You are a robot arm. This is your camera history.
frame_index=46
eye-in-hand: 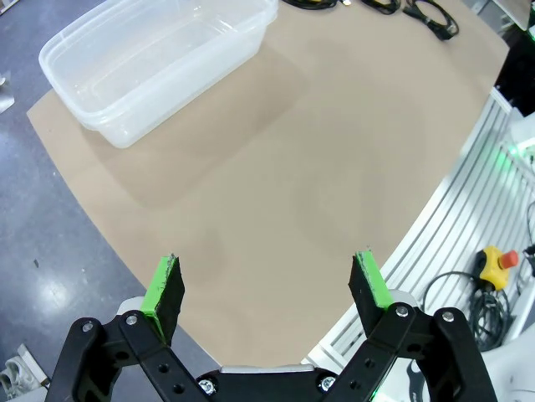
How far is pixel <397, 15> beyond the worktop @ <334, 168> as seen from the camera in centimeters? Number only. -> 14.9
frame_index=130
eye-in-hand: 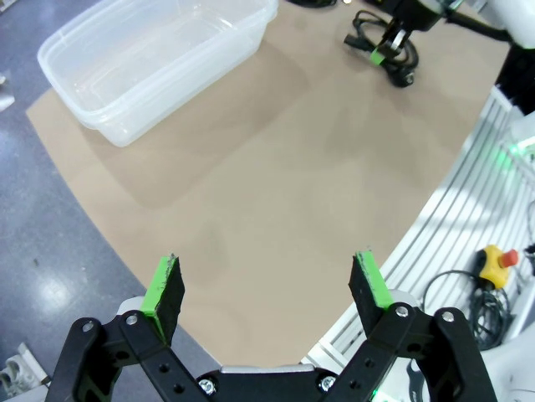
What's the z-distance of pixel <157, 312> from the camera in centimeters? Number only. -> 10.4
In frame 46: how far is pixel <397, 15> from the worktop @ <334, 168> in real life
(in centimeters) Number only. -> 48.5
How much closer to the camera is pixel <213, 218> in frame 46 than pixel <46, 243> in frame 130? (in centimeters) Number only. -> 76.4
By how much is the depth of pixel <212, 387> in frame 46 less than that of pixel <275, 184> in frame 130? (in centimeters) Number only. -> 34.4
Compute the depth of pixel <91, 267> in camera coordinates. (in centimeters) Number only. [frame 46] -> 116.4
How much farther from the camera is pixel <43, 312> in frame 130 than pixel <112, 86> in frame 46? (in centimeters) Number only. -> 64.3
